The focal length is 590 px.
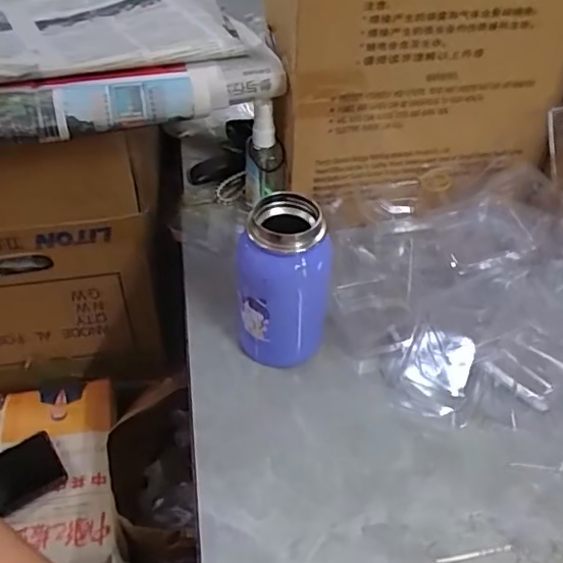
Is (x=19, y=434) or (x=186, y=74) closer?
(x=186, y=74)

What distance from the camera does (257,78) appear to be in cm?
53.0

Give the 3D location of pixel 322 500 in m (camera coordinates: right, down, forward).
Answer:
(0.030, 0.160, 0.428)

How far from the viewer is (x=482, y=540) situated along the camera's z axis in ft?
1.34

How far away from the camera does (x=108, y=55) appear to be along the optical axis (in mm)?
510

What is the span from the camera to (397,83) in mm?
537

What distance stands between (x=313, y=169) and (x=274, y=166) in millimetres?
40

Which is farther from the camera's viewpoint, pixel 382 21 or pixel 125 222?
pixel 125 222

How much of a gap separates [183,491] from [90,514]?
0.12 metres

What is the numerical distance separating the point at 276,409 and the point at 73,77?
0.33 meters

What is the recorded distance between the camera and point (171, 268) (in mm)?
723

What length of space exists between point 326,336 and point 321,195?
16.1cm

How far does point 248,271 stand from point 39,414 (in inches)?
18.94

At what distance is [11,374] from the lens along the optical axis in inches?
32.56

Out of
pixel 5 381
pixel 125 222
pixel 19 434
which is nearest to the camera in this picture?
pixel 125 222

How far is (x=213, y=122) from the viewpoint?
74.2cm

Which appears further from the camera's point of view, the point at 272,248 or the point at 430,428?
the point at 430,428

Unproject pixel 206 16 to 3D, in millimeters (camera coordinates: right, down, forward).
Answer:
(-75, -265, 587)

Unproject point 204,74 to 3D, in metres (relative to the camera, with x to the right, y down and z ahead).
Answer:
(-0.070, -0.187, 0.530)

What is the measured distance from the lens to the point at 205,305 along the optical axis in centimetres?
56.4

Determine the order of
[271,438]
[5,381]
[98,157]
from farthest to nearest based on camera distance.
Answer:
[5,381]
[98,157]
[271,438]

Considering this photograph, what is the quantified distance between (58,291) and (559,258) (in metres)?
0.57

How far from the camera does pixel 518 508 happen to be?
426 mm
